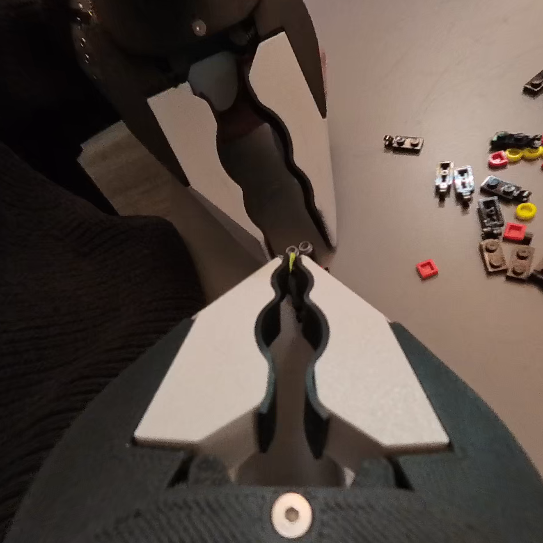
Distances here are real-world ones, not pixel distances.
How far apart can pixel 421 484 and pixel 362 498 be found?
13 millimetres

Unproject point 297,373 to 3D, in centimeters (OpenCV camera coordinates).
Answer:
(1.4, 5.3, 16.6)

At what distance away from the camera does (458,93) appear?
19.5 cm

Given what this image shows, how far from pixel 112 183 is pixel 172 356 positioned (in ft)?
0.831

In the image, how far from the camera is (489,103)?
18.4 centimetres

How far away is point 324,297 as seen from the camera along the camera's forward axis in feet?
0.340

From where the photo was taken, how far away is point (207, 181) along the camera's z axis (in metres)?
0.165

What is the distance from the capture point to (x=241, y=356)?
0.271 ft

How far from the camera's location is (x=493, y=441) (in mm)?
60

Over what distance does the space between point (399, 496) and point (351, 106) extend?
0.760 ft

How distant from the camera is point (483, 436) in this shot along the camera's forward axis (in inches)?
2.38

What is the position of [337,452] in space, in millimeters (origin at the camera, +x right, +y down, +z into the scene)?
(15, 40, 70)

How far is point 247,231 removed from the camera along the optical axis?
173 millimetres

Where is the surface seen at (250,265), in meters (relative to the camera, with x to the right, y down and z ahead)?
(-0.012, -0.003, 0.206)

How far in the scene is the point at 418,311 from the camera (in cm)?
15.4
